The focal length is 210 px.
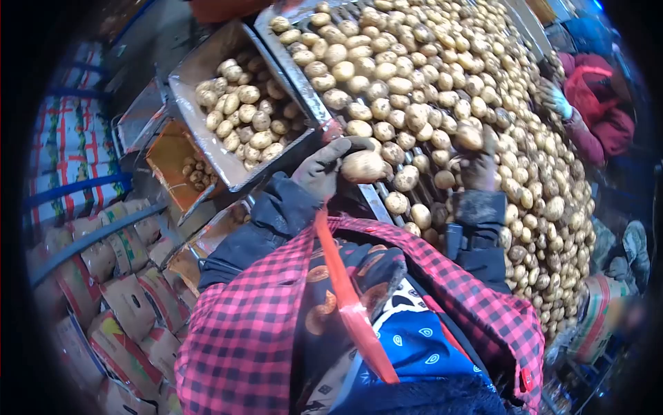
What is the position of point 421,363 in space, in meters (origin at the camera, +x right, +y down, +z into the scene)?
(0.042, 0.086, 0.093)

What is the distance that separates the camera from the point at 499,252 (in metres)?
0.32

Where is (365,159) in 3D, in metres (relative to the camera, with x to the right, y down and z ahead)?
(0.025, -0.077, 0.303)

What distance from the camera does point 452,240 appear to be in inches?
14.19

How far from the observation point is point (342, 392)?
9.1cm

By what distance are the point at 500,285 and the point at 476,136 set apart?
0.28 metres

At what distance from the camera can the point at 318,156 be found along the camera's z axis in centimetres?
29.6

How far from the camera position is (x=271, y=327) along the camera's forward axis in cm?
13.2

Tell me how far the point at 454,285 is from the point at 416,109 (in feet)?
1.16

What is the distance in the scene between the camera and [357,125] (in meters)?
0.42

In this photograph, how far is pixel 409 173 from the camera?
446mm

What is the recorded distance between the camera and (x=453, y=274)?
189mm

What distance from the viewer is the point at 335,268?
13.3 centimetres

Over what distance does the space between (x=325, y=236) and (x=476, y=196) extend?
0.977 ft

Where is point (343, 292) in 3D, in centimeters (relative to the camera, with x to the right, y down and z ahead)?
(-0.3, 4.6, 11.6)
